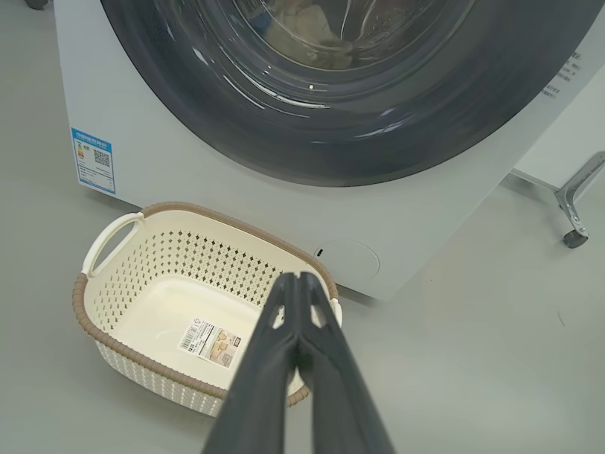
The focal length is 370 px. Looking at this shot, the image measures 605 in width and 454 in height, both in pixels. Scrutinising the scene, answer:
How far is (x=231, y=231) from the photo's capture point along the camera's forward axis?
529 mm

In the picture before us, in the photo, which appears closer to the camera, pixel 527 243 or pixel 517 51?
pixel 517 51

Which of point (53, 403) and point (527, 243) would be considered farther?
point (527, 243)

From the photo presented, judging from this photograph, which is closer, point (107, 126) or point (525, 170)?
point (107, 126)

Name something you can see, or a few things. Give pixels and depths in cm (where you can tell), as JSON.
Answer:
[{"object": "basket", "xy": [79, 309], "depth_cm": 37.3}, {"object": "clothes", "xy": [306, 26]}]

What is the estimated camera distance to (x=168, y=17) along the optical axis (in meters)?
0.390

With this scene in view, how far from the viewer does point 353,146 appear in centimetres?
42.6

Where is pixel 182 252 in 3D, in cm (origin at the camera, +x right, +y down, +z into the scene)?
(-18.5, 4.1, 56.4)

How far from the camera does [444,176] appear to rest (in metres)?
0.467

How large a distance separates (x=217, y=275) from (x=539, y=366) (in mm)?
657

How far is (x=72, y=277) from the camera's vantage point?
547mm

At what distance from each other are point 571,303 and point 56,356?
1088 millimetres

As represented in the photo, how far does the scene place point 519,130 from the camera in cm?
40.7

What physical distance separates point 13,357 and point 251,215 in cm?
37.2

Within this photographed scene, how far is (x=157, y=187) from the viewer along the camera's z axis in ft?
1.953

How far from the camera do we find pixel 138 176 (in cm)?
58.9

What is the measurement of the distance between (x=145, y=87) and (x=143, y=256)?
232 mm

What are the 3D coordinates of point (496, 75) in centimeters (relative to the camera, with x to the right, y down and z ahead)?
(18.7, -14.6, 34.9)
